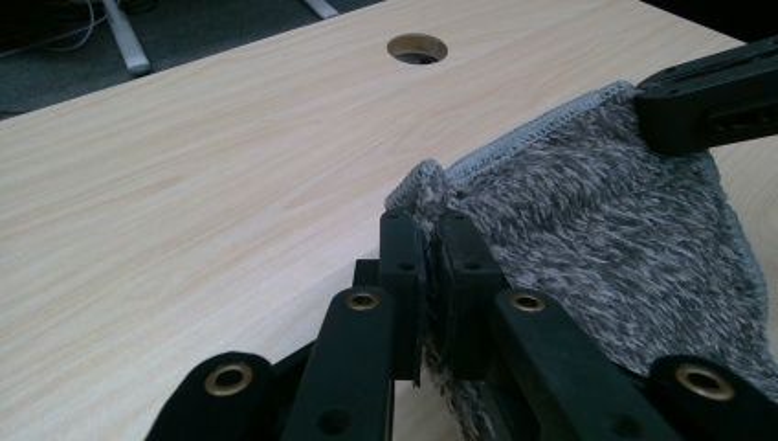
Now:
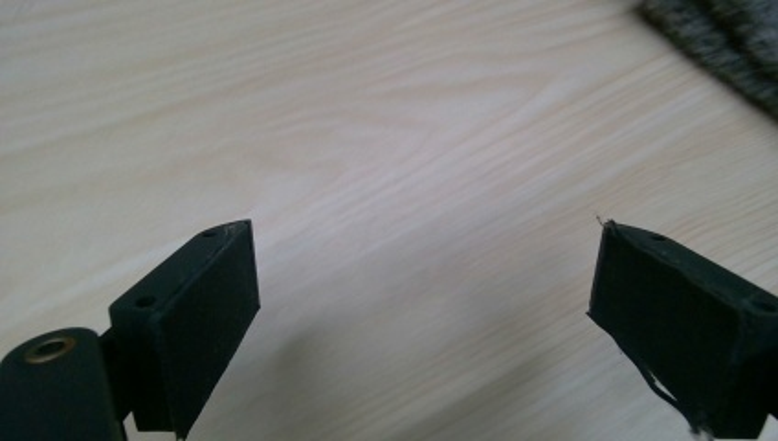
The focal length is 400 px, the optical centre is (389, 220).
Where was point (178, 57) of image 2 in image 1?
out of view
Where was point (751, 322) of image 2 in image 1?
on the gripper
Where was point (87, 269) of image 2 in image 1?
out of view
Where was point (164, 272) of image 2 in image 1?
on the gripper
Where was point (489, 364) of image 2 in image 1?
out of view
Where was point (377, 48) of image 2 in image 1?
out of view
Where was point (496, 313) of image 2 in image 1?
out of view
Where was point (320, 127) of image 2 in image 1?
out of view
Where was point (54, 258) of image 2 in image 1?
out of view
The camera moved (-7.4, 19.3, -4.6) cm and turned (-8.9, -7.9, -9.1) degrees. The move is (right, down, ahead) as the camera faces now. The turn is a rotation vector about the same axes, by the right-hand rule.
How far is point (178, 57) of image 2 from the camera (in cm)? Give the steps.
Same point in image 1: out of view, so can't triangulate
Depth ≈ 16.9 cm
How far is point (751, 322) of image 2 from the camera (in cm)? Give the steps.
Same point in image 1: it moves with the camera, so can't triangulate
Depth ≈ 5.9 cm
